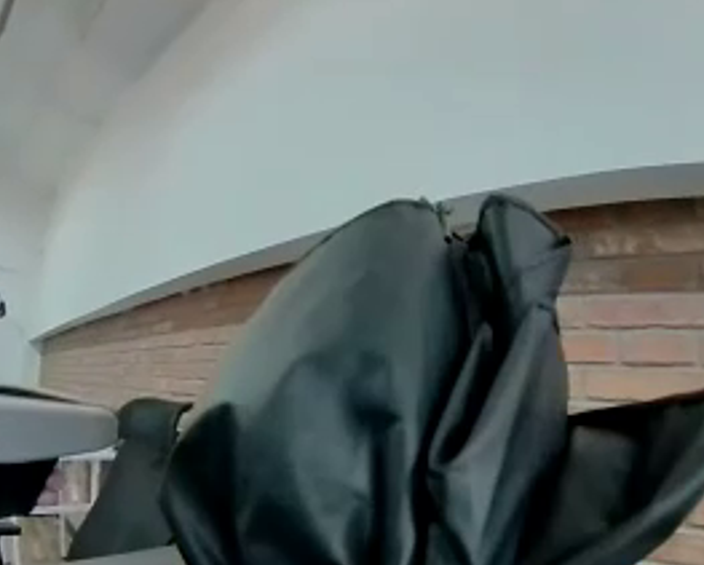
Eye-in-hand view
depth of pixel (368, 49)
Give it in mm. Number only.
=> 954
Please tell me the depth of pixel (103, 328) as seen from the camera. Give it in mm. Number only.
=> 2248
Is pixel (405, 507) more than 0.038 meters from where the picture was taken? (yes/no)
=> Yes
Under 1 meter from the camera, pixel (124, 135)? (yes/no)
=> No
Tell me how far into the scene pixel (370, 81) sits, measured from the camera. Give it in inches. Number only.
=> 35.7
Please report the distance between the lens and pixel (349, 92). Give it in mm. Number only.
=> 945
